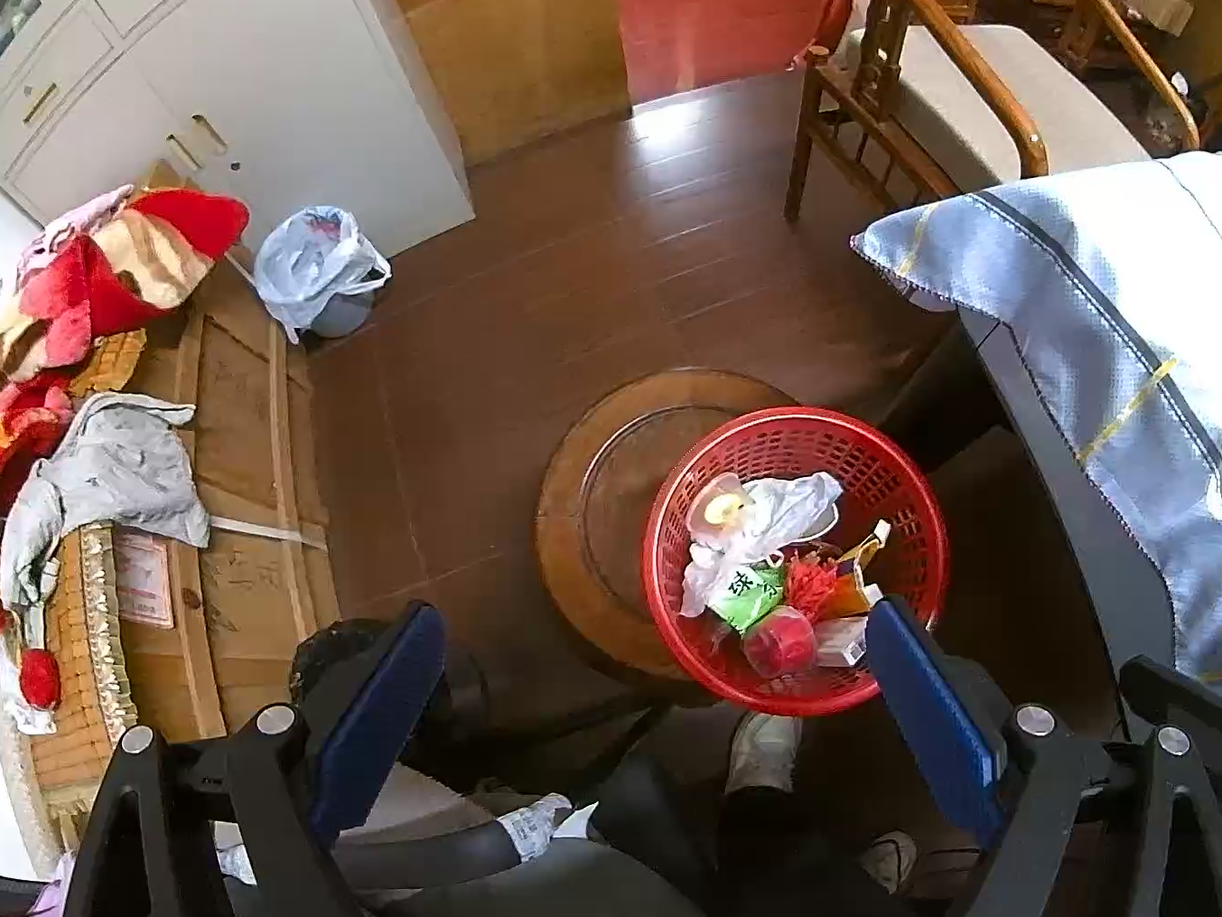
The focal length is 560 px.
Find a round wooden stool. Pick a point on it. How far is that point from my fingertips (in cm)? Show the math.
Where the fingertips would meet: pixel (655, 597), depth ≈ 13.1 cm
Round wooden stool: pixel (607, 473), depth ≈ 56.5 cm
Forward = object depth - fingertip depth = 56.5 - 13.1 = 43.4 cm
Right of the fingertips ≈ -5.0 cm
Down from the fingertips ≈ -1.3 cm
Straight-line distance = √(forward² + right² + down²) = √(43.4² + (-5.0)² + (-1.3)²) = 43.7 cm
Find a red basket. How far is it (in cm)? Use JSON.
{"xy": [782, 441], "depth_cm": 40.7}
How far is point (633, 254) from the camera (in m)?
1.13
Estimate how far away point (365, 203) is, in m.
1.00
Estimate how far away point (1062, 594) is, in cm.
80.8
